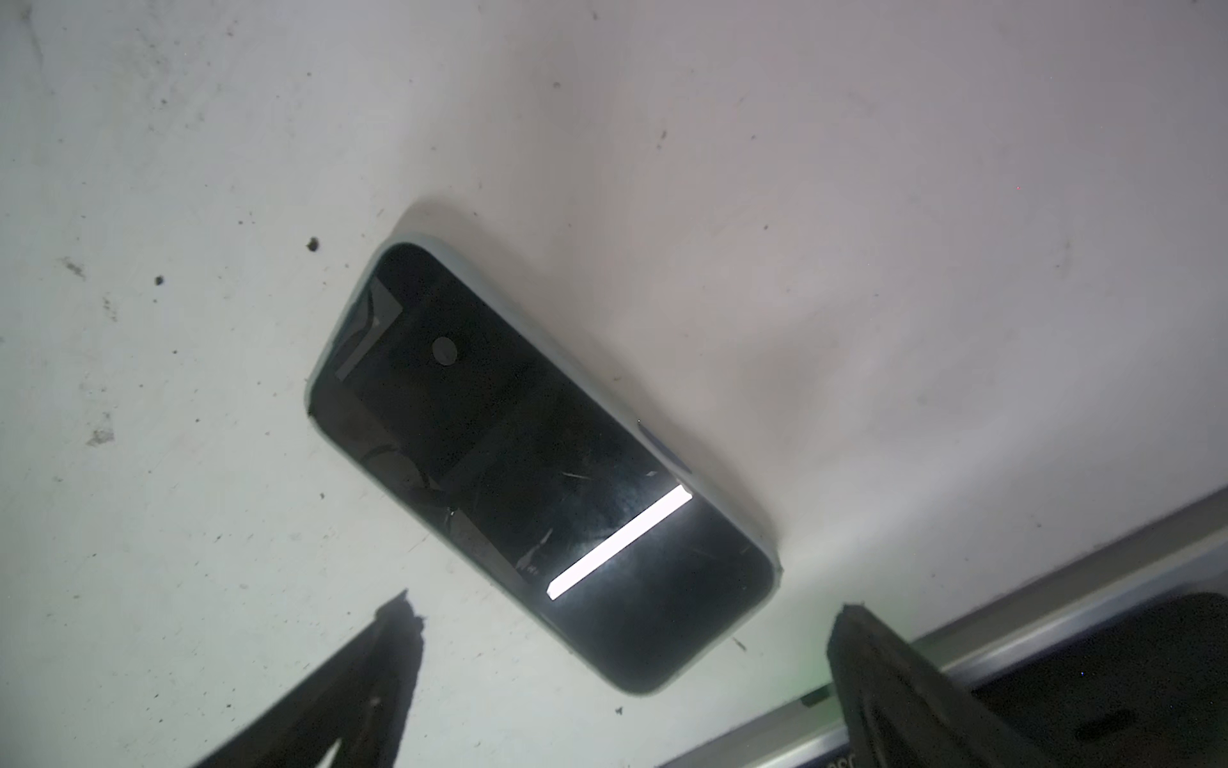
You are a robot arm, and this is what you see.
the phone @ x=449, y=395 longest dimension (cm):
15
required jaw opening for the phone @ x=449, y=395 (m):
0.07
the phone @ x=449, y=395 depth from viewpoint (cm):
13
